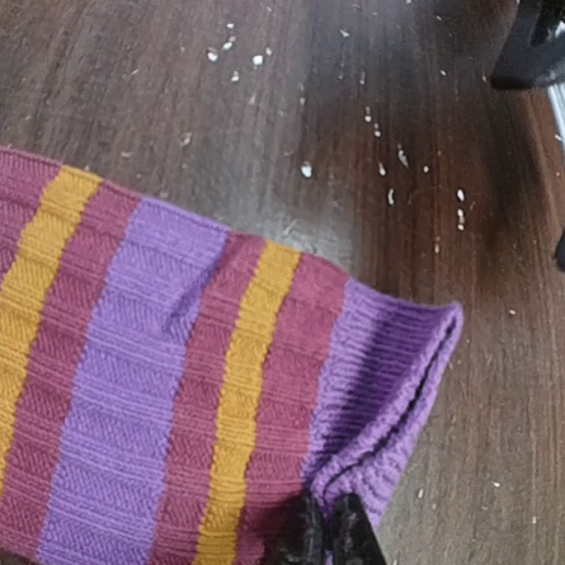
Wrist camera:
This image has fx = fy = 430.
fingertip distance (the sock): 54 mm
